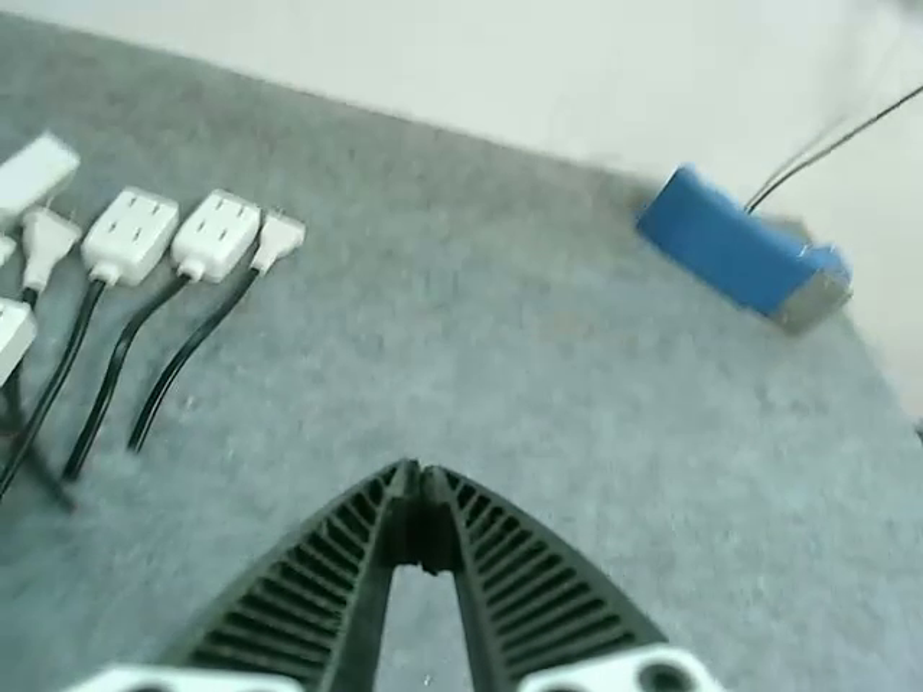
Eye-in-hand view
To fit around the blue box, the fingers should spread 60 mm.
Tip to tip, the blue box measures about 156 mm.
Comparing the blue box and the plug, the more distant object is the blue box.
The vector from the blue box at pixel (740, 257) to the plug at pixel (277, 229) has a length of 327 mm.
